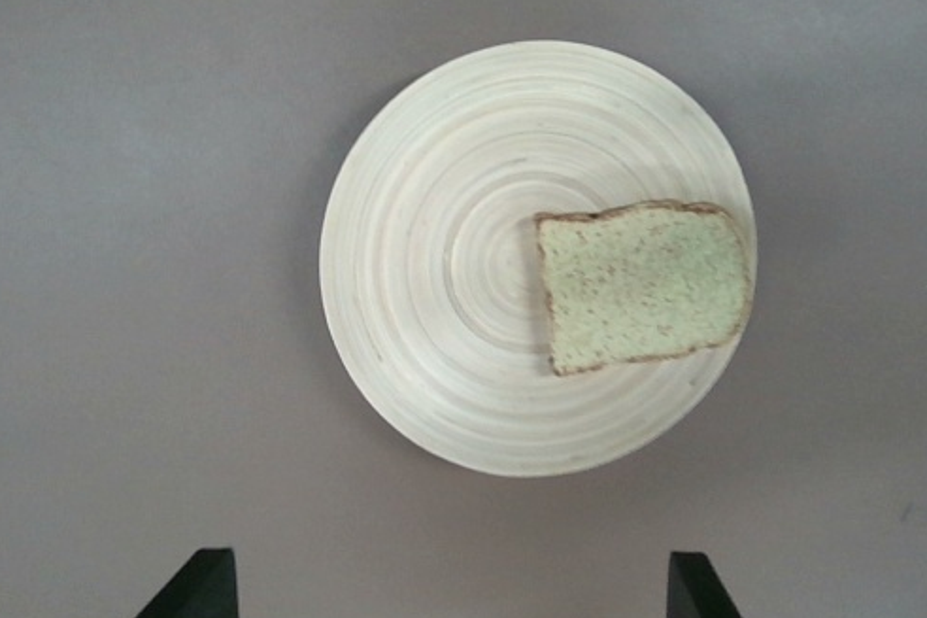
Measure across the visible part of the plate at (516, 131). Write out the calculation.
Actual size ≈ 30.8 cm
Edge pixels: (537, 42), (537, 475)
Apparent size = 475 - 42 = 433 px
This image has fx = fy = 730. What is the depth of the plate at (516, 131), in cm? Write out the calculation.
Distance from the camera = focal length · actual size / apparent size = 730 · 30.8 / 433 = 51.9 cm
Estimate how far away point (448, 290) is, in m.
0.522
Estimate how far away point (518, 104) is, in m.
0.491
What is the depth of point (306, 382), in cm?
53.9
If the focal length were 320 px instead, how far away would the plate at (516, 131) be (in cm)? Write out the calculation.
Distance from the camera = focal length · actual size / apparent size = 320 · 30.8 / 433 = 22.8 cm
